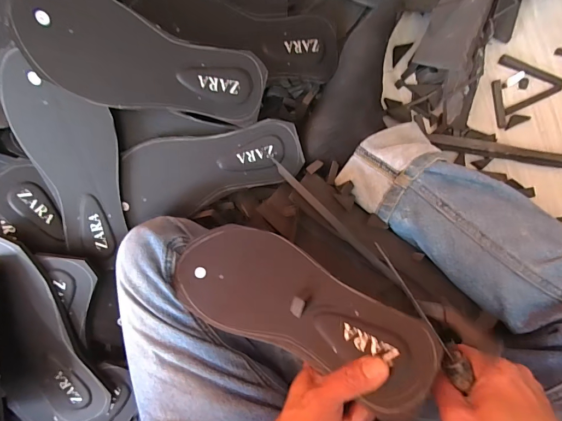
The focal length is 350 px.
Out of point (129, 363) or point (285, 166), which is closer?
point (129, 363)

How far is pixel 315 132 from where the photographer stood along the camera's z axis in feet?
1.468

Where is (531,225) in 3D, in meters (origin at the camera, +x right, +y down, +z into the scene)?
(0.247, 0.017, 0.365)

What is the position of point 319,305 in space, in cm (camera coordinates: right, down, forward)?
(3.3, 8.4, 30.6)

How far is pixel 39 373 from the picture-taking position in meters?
0.410

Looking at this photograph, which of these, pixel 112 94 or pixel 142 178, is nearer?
pixel 112 94

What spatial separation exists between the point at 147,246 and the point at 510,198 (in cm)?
39.5

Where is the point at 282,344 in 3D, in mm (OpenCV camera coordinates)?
(1, 120, 305)

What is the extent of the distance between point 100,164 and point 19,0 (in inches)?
6.24

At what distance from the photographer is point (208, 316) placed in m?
0.336

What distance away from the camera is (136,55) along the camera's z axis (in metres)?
0.378

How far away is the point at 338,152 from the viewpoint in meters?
0.449

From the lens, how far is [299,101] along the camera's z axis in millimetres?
489

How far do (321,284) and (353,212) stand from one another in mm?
149

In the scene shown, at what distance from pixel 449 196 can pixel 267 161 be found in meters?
0.209

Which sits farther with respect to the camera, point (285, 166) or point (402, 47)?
point (402, 47)

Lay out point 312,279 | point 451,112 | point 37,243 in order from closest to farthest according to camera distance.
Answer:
point 312,279, point 37,243, point 451,112

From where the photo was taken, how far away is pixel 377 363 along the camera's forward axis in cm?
26.1

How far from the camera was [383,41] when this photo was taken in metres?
0.451

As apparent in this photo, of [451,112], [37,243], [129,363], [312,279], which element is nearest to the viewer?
[312,279]

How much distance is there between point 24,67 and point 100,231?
0.607ft

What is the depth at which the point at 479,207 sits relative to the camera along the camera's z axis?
1.259 feet

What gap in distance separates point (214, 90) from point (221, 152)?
69mm
